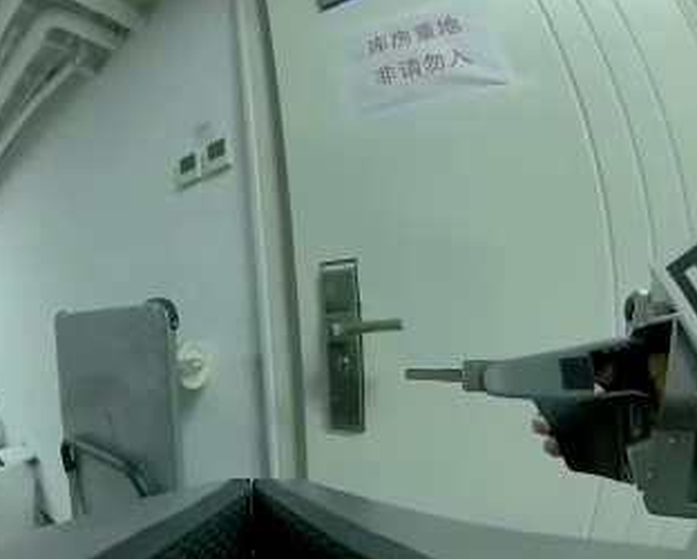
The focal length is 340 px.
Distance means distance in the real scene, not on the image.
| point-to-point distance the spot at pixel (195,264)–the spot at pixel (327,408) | 51.6 cm |
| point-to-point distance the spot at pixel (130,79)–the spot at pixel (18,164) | 127.4 cm |
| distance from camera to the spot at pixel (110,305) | 99.0 cm |
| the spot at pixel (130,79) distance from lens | 100.5 cm |
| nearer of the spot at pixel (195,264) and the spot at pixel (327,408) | the spot at pixel (327,408) |
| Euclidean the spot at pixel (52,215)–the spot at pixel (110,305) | 71.7 cm |
